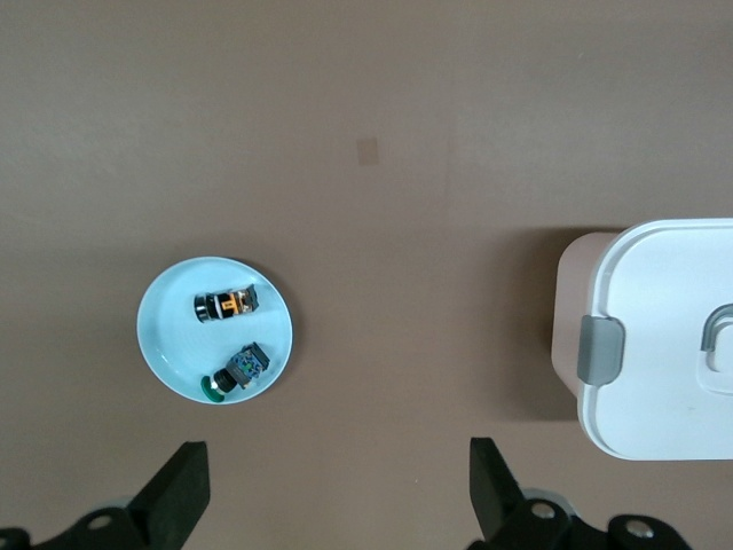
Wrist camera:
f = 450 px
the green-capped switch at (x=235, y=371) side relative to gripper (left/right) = Left.
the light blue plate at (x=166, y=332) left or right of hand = Left.
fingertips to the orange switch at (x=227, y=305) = 14.8 in.
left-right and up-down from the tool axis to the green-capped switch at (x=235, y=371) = Left: 5.9 in, down: 3.1 in.
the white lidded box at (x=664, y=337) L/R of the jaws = Right.
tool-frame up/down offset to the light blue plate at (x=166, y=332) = Down: 1.4 in.
